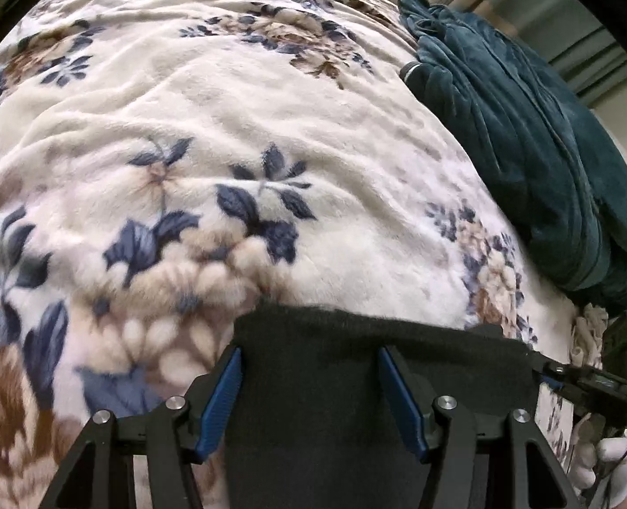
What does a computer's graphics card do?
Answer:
It processes and produces the images shown on the screen.
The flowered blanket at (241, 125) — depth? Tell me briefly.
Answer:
Estimated at 0.168 meters.
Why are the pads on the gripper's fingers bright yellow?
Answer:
The pads on the gripper's fingers are actually blue, not yellow.
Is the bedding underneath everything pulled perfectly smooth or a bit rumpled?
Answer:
A bit rumpled
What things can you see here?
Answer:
Floral blanket, black cloth, teal fabric, gripper jaws
